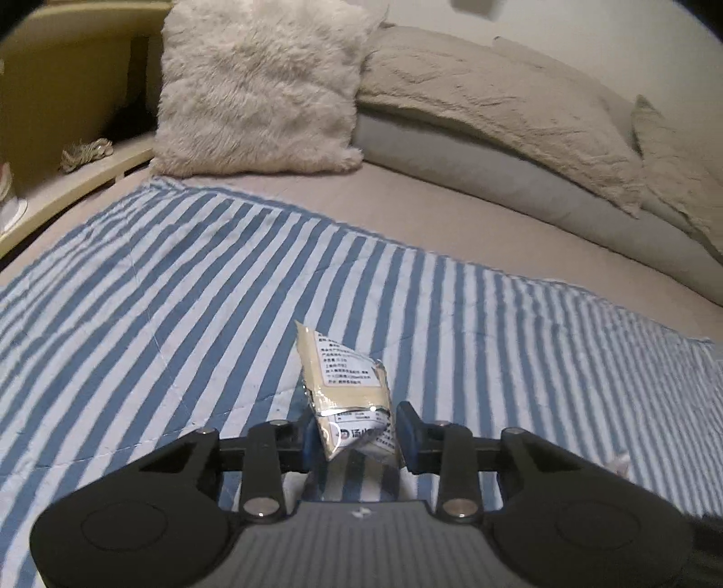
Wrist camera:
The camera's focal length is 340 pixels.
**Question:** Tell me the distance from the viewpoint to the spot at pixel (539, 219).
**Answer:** 61.4cm

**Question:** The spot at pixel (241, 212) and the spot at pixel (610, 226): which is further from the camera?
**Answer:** The spot at pixel (610, 226)

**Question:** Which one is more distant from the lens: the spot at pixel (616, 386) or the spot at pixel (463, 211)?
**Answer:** The spot at pixel (463, 211)

